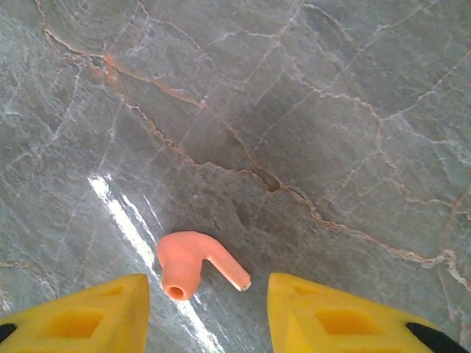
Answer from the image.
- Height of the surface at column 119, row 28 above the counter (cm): 0.0
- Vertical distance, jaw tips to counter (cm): 1.9
